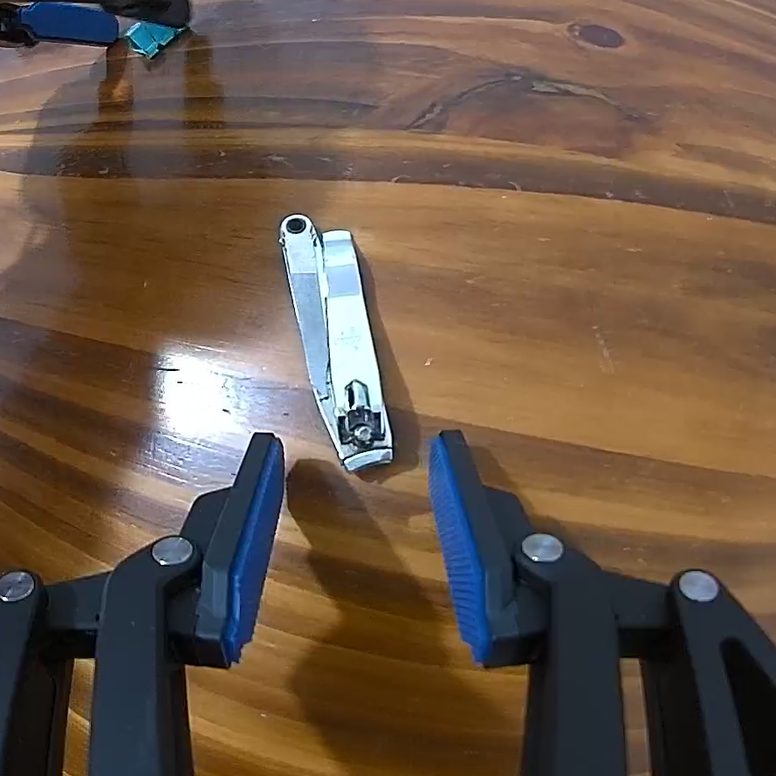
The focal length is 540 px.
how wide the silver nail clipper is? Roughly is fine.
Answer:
Looks like 0.02 metres.
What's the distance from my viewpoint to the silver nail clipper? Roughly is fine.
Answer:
Maybe 0.15 metres.
